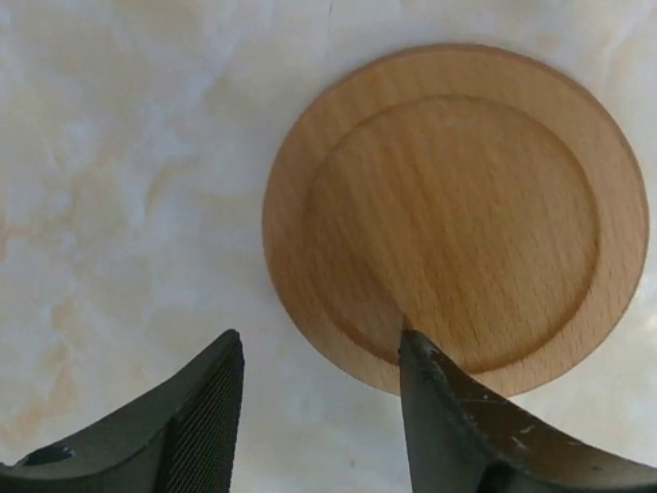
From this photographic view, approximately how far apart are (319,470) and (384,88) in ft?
0.386

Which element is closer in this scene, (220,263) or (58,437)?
(220,263)

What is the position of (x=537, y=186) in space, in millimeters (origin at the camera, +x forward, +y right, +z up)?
(134, 48, 14)

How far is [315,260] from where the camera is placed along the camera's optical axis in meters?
0.153

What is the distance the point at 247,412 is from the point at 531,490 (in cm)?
13.3

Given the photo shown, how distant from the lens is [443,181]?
0.138 metres

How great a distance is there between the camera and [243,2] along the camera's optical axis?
0.454 ft

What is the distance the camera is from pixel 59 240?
0.174m

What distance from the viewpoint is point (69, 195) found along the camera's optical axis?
168 mm

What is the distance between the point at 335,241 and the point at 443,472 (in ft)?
0.223

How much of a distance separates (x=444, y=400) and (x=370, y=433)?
80 mm

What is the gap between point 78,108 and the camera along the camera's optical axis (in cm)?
15.8

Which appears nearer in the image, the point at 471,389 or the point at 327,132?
the point at 471,389

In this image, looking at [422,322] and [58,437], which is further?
[58,437]

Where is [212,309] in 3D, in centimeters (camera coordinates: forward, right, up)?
(16.9, -3.4, -1.8)

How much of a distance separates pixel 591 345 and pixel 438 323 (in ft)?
0.124

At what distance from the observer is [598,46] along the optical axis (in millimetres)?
124

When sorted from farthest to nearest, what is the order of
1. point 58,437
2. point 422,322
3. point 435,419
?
point 58,437
point 422,322
point 435,419

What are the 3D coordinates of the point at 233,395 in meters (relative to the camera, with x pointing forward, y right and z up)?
(0.127, -0.021, -0.033)

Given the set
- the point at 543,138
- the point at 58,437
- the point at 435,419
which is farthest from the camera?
the point at 58,437

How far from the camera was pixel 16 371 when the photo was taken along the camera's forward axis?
197mm

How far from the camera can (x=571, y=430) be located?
0.511 ft

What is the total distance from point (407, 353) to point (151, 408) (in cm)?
6.4
